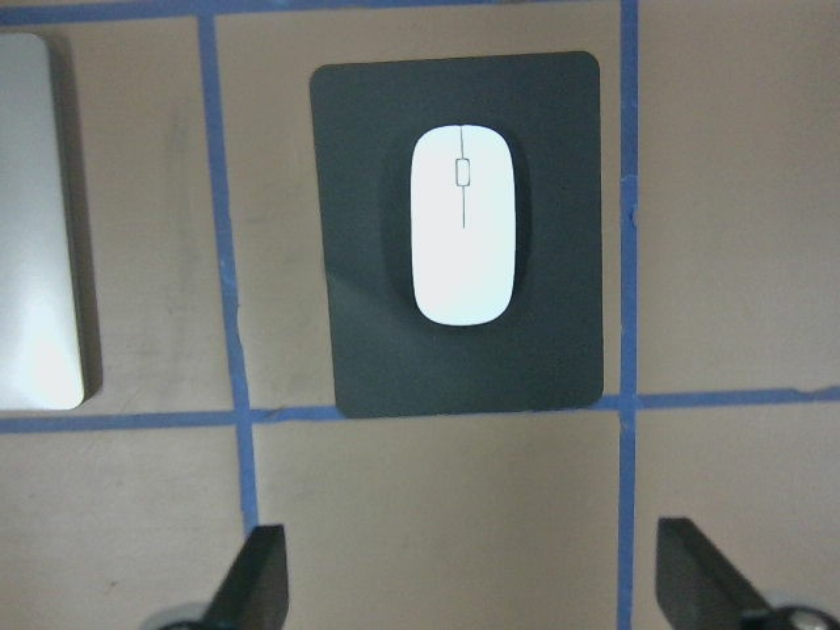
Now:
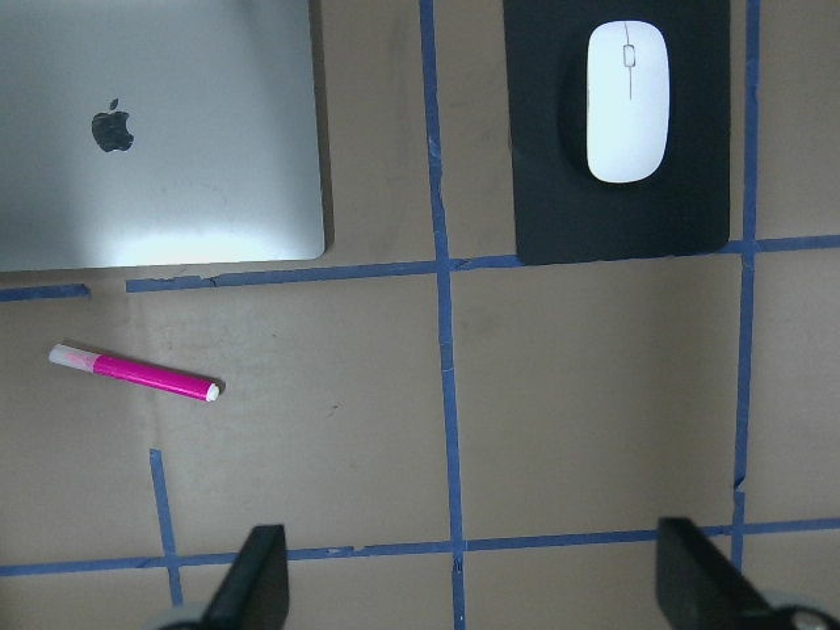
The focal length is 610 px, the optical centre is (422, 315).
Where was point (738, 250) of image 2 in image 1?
[615, 406]
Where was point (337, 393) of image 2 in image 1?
[115, 568]
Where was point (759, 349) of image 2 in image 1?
[642, 527]
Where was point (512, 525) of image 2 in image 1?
out of view
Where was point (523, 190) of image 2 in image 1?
[341, 328]
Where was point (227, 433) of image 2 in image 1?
out of view
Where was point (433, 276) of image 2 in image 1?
[232, 429]
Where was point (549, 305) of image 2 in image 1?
[378, 468]
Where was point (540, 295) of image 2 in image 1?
[366, 456]
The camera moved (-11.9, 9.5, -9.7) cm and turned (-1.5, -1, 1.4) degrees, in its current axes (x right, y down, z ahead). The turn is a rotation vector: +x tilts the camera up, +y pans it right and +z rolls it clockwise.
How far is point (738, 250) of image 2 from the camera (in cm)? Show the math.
Match in image 1: (615, 406)
Lens distortion: small
Corrected for the turn = (615, 406) rotated by (1.5, 1, -1.4) degrees = (628, 385)
Shift in y = 385 - 250 = 135 px
Pixels from centre = 385 - 315 = 70 px
Depth = (focal length * move down - pixels from centre * move ahead) / shift = (610 * 9.5 - 70 * (-9.7)) / 135 = (5795 - (-679)) / 135 = 6474 / 135 = 48.0 cm
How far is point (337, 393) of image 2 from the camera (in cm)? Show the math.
Match in image 1: (115, 568)
Lens distortion: small
Corrected for the turn = (115, 568) rotated by (1.5, 1, -1.4) degrees = (137, 555)
Shift in x = 137 - 337 = -200 px
Pixels from centre = 137 - 422 = -285 px
Depth = (focal length * move right - pixels from centre * move ahead) / shift = (610 * (-11.9) - (-285) * (-9.7)) / (-200) = (-7259 - 2764.5) / (-200) = -10023.5 / (-200) = 50.1 cm
